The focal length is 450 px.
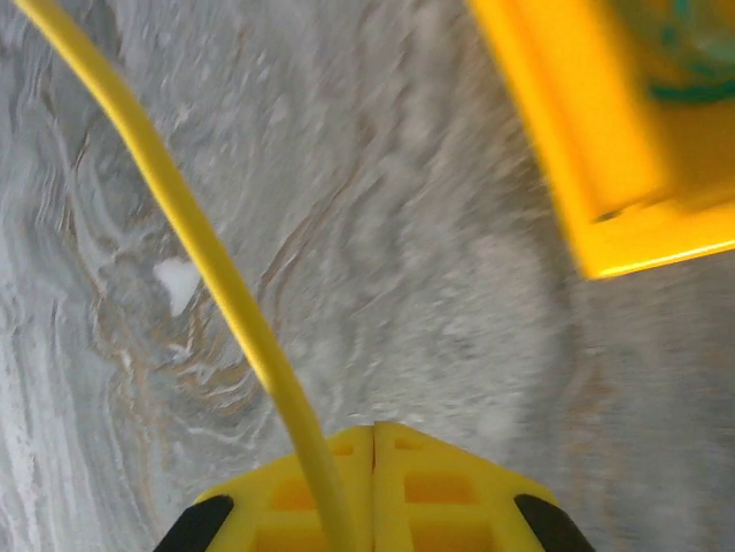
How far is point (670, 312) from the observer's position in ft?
0.485

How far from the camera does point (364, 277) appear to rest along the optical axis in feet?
0.532

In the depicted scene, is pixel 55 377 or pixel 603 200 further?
pixel 55 377

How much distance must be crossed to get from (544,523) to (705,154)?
0.132 meters

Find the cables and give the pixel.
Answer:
[207,252]

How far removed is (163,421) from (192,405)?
0.013 m

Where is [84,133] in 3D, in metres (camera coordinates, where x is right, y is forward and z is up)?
(-0.115, 0.180, 0.058)

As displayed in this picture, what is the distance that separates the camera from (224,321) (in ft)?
0.554

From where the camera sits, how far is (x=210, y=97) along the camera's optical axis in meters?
0.173

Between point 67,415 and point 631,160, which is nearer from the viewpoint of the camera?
point 631,160

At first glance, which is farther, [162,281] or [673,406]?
[162,281]

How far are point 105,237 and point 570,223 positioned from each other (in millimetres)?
170

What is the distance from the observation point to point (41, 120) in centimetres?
18.3

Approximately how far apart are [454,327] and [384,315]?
25mm

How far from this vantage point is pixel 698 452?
0.476 feet

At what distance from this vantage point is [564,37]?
115 mm

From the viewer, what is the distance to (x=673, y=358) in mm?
147

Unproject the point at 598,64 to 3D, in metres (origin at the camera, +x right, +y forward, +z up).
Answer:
(0.058, 0.111, 0.053)
